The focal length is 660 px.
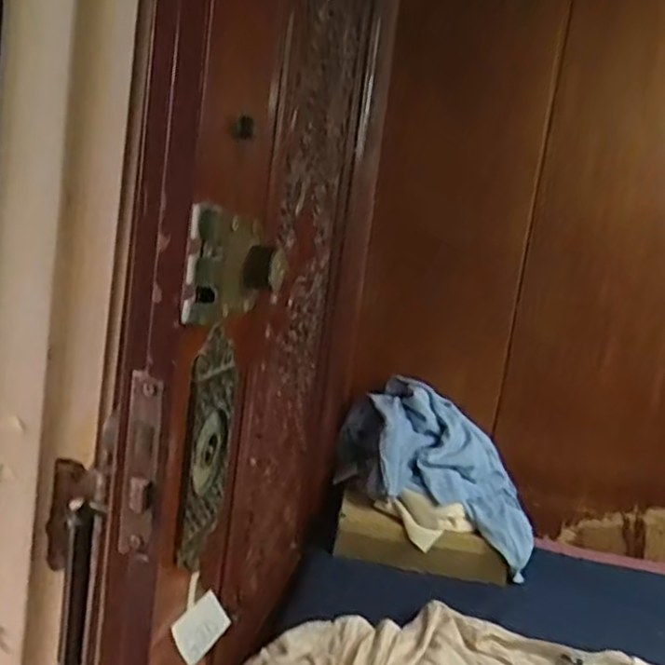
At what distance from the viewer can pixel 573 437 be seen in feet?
4.418

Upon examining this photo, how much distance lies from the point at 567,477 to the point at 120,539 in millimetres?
1172

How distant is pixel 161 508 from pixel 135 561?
0.135ft

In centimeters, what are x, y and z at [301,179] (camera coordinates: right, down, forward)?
(-3.3, -16.3, 70.6)

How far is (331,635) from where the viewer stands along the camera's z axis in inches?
31.00

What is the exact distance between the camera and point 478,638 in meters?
0.834

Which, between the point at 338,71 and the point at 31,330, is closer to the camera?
the point at 31,330

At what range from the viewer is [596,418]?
4.275 feet

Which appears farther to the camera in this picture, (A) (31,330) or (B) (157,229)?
(A) (31,330)

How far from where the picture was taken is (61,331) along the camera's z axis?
553 millimetres

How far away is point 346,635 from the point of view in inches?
30.73

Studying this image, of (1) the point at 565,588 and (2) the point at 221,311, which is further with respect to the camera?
(1) the point at 565,588

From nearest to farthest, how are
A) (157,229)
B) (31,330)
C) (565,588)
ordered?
(157,229) < (31,330) < (565,588)

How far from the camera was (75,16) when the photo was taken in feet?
1.715

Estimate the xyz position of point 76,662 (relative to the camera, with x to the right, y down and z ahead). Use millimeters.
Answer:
(-216, 279, 560)

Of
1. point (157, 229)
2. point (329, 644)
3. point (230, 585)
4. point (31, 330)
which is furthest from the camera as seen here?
point (329, 644)

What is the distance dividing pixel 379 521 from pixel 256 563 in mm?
292

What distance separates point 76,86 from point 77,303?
17.4 centimetres

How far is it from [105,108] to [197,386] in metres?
0.248

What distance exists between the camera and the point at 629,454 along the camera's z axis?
1357mm

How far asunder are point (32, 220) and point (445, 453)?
2.342ft

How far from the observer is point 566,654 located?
0.825m

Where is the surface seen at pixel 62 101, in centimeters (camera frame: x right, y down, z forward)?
(-21.5, -18.4, 52.7)
